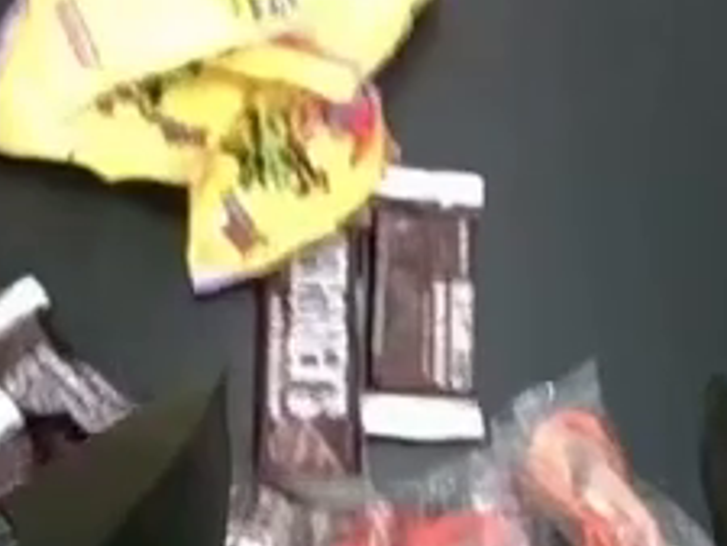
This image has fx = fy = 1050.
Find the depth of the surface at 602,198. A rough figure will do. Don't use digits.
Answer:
Thirty-one centimetres.
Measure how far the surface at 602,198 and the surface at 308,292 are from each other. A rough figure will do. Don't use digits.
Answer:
Nine centimetres.
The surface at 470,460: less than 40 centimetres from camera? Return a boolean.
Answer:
True
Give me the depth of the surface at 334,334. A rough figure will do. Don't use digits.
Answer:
Twenty-seven centimetres.
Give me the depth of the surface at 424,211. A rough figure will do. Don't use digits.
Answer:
Twenty-nine centimetres.
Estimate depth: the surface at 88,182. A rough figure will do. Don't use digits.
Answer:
Twenty-nine centimetres.
